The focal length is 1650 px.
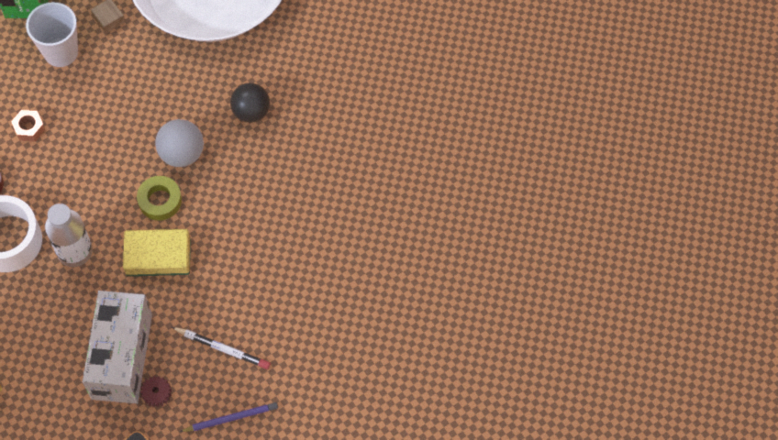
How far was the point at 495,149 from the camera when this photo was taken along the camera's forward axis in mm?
2343

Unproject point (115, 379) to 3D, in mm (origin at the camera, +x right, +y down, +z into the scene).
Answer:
(-352, 206, 2121)

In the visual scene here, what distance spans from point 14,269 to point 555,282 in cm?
74.0

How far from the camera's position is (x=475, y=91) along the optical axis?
238.1 cm

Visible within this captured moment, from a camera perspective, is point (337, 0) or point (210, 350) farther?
point (337, 0)

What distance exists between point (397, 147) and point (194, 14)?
36.9cm

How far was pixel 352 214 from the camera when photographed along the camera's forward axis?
230.1 cm

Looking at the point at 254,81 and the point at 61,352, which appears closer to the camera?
the point at 61,352

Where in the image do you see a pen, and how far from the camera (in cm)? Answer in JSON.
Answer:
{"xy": [231, 417], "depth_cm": 217.0}

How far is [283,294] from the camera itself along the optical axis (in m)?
2.251

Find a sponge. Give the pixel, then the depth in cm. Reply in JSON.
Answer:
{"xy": [156, 252], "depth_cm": 224.3}

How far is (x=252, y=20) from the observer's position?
7.949 feet

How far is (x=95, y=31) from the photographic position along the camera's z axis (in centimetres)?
241.9

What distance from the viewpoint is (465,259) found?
7.458 ft

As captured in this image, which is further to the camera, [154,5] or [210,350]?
[154,5]

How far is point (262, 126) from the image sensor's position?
7.731 feet

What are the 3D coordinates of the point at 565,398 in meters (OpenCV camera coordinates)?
(0.234, 0.237, 2.192)

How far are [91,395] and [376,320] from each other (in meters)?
0.392

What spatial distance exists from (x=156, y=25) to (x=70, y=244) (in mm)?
369
